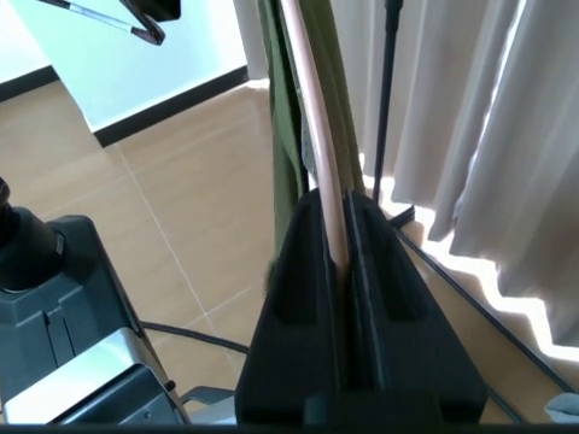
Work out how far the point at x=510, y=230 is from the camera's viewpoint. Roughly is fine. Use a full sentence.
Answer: Seen from the camera, the point at x=510, y=230 lies at a depth of 1.05 m.
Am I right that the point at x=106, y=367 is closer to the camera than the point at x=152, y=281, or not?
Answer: yes
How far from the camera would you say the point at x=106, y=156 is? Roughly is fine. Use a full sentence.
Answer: Looking through the camera, the point at x=106, y=156 is about 1.97 m away.
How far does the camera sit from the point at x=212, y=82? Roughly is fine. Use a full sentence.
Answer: Measured from the camera, the point at x=212, y=82 is 2.05 m away.
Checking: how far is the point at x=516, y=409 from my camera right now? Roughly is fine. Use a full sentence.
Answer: Looking through the camera, the point at x=516, y=409 is about 0.99 m away.
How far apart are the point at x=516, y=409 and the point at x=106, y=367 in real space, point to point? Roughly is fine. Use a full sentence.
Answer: A straight line from the point at x=516, y=409 to the point at x=106, y=367 would be 1.03 m long.
